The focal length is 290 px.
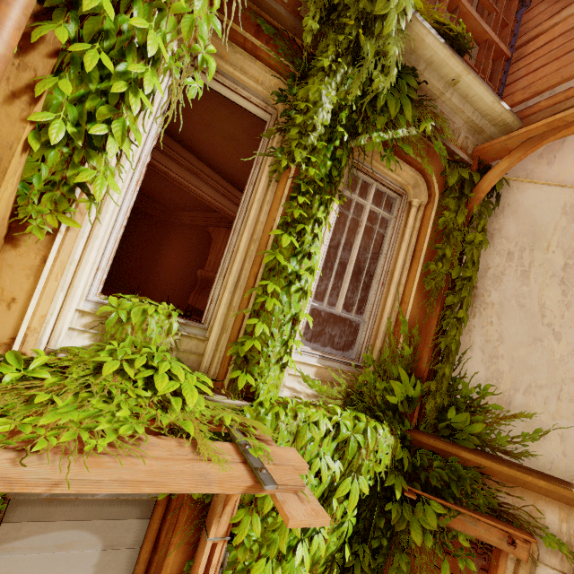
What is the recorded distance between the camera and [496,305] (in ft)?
13.3

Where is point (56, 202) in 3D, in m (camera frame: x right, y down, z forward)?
(-1.76, -0.65, 2.20)

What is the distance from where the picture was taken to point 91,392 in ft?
7.14

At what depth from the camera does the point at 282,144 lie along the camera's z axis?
333 centimetres

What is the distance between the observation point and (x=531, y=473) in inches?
133

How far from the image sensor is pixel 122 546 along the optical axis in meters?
2.77

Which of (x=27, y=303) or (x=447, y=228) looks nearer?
(x=27, y=303)

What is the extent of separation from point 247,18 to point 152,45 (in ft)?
4.50

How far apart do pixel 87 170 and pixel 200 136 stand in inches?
161

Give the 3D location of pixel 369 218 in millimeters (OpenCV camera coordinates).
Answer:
(2051, -1696, 7094)

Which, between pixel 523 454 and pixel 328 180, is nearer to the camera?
pixel 328 180

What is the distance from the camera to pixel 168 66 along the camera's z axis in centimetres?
234

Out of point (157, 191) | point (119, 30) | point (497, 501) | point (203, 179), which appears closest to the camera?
point (119, 30)

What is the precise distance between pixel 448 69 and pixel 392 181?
1370 mm

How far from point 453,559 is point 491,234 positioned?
4.37 meters

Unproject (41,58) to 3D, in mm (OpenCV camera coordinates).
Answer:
(-1696, -1578, 1984)

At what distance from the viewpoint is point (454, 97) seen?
3.75 meters

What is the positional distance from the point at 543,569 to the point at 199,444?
4.36 metres

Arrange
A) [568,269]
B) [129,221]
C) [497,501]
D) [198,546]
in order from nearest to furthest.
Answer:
[198,546], [497,501], [568,269], [129,221]

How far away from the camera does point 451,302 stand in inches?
156

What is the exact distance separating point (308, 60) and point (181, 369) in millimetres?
3578

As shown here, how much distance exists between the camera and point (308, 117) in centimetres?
310

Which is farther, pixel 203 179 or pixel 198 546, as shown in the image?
pixel 203 179
